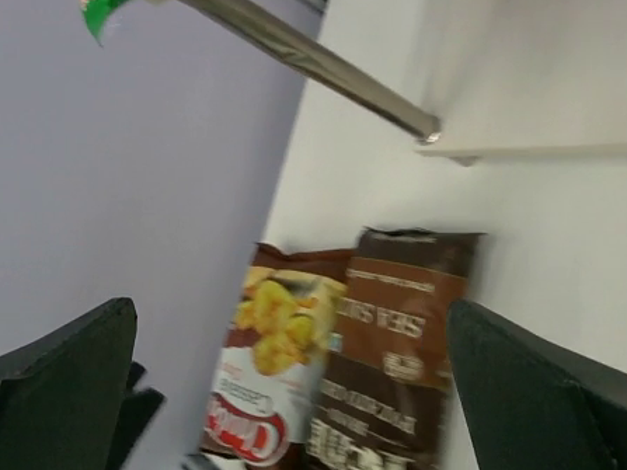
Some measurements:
Input: Find how much deeper pixel (267, 293) is than pixel (571, 114) in this image.
Output: The camera's distance to pixel (267, 293) is greater than its distance to pixel (571, 114) by 21.6 cm.
Input: how far apart pixel (185, 274) and pixel (327, 459)
Output: The distance separating pixel (185, 274) and pixel (327, 459) is roughly 35.3 cm.
Input: Is the camera closer to pixel (103, 275) than to pixel (253, 369)? Yes or no?
Output: no
Input: what is distance of pixel (327, 459) to the camera
Output: Seen from the camera, pixel (327, 459) lies at a depth of 52.5 cm.
Input: distance from camera to pixel (185, 274)?
Output: Pixel (185, 274) has a depth from the camera of 77.2 cm.
Input: Where along the depth axis is pixel (386, 272), counting from the camera?
Output: The camera is separated from pixel (386, 272) by 51.6 cm.
Input: How far is pixel (386, 272) located from pixel (267, 293)?
Output: Taking depth into account, pixel (386, 272) and pixel (267, 293) are 16.8 cm apart.
